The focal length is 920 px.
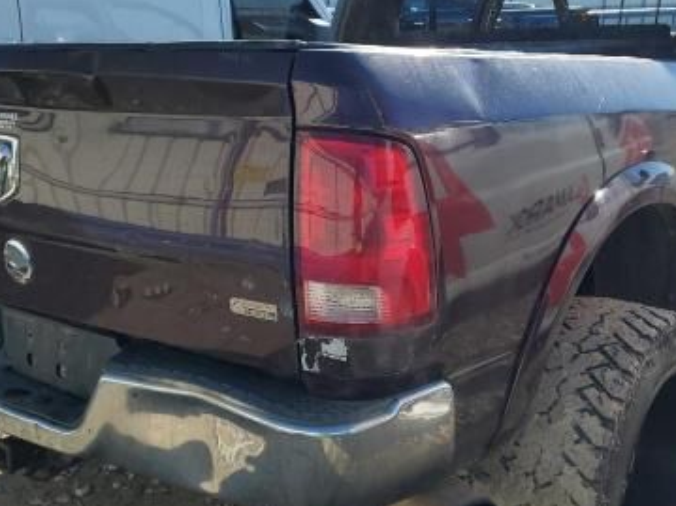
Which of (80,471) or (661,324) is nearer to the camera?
(661,324)

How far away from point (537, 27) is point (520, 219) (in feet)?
7.33

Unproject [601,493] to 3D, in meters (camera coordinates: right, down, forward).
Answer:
(0.61, 0.56, 2.13)

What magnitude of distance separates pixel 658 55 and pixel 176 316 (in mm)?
2161

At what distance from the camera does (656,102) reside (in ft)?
8.27

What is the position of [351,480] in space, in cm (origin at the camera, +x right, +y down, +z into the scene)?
(2, 42, 172)

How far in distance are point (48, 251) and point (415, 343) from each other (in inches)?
36.8

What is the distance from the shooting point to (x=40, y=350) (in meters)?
2.30

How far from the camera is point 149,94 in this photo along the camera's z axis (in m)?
1.89

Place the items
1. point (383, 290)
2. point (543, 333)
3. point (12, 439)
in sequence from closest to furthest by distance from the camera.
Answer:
point (383, 290)
point (543, 333)
point (12, 439)

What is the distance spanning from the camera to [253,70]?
174cm

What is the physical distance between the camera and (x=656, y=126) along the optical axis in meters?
2.50

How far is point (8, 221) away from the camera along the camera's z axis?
222 centimetres

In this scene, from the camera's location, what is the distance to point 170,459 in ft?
6.23

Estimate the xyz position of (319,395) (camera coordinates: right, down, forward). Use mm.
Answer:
(-36, 277, 1794)

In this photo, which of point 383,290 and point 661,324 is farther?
point 661,324

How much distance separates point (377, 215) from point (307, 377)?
0.35 meters

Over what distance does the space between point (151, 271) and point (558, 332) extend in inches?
38.9

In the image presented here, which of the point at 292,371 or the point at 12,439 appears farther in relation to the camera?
the point at 12,439

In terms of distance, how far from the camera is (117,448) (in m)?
1.99

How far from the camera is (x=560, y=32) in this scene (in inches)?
148

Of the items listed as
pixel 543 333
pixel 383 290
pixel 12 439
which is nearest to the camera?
pixel 383 290

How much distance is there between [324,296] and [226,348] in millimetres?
283
